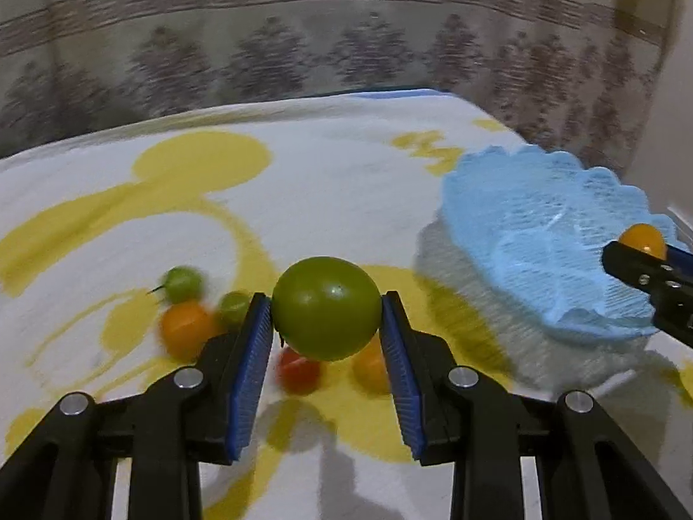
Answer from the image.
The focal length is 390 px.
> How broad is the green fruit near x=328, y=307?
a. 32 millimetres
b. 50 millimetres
a.
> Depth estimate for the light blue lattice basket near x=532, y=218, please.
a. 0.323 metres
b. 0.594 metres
a.
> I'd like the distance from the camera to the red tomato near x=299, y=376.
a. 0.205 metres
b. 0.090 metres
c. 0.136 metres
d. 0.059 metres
a.
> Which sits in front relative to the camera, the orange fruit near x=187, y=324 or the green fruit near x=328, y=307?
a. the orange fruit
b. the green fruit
b.
